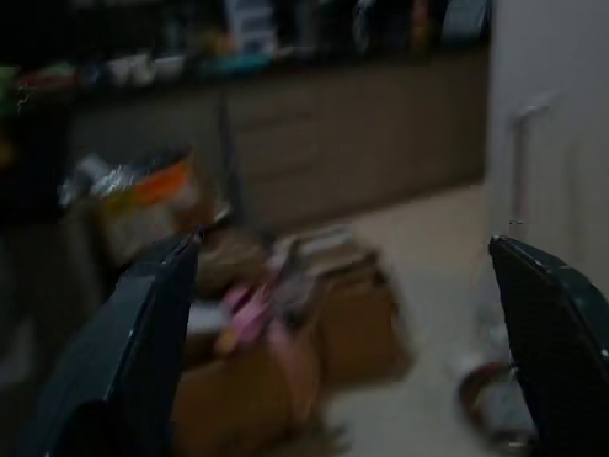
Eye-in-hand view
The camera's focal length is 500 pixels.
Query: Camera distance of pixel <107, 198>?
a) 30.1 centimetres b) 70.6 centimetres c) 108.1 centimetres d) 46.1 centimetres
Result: c) 108.1 centimetres
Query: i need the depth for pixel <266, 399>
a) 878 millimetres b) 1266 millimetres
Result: a) 878 millimetres
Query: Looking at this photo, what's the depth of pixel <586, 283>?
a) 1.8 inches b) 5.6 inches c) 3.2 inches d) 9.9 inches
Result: c) 3.2 inches
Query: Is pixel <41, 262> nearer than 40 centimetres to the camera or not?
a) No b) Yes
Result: a) No
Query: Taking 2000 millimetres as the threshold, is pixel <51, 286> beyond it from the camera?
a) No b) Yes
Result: a) No
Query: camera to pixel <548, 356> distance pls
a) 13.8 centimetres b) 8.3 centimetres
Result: b) 8.3 centimetres
